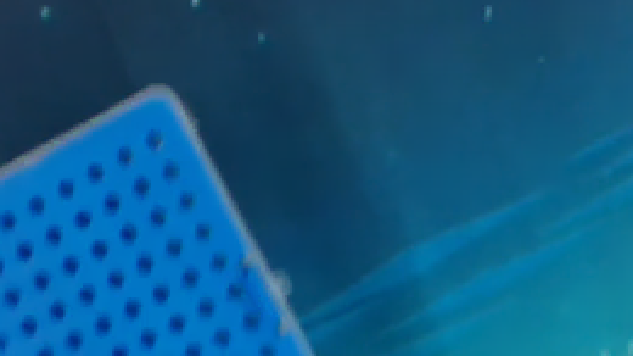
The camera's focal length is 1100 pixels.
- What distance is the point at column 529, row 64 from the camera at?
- 32.4 cm
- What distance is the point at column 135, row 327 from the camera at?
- 29.3 cm
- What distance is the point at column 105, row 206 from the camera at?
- 29.2 cm
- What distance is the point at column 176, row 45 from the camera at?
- 32.6 cm
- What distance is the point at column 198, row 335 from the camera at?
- 29.2 cm
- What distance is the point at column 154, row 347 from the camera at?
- 29.3 cm
